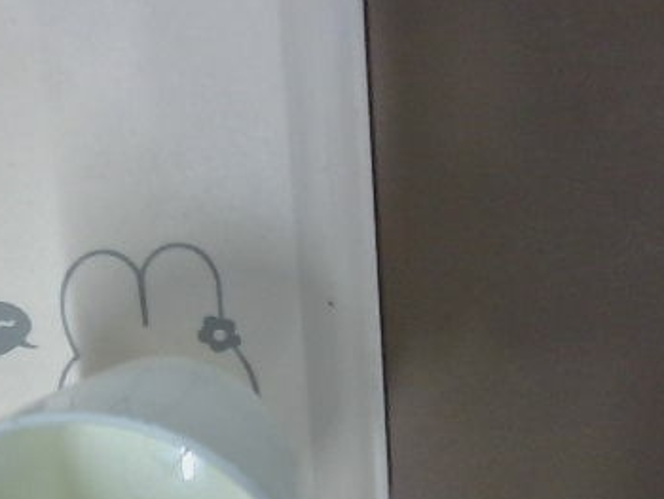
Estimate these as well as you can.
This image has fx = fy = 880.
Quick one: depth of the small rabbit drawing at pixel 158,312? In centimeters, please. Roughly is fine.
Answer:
I'd say 22 centimeters.
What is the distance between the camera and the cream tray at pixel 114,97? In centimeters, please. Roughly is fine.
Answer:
Its depth is about 21 centimeters.
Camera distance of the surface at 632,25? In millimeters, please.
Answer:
Its depth is about 213 millimeters.
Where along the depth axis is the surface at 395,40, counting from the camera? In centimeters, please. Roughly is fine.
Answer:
It's roughly 21 centimeters from the lens.
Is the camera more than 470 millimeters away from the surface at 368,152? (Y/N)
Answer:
N.
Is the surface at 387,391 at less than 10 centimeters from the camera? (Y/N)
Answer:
N.
